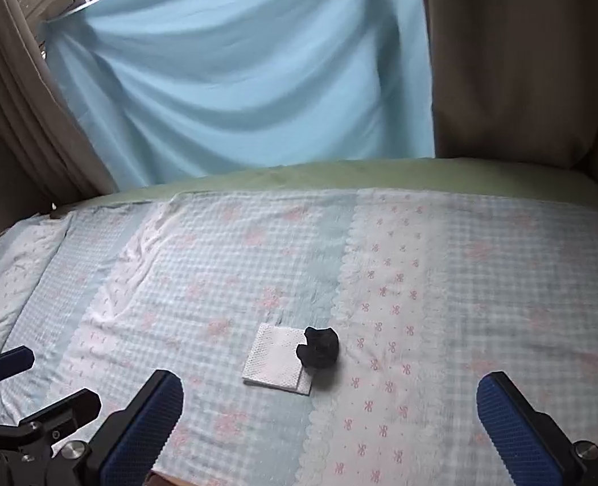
Give the depth of the spot at pixel column 446, row 325 relative to the camera. Roughly is fine.
0.44 metres
Give the depth of the spot at pixel column 504, row 10 relative to the camera. Roughly is fine.
0.43 metres
Give the depth of the spot at pixel column 242, row 345 relative to the camera. Roughly is fine.
0.52 metres
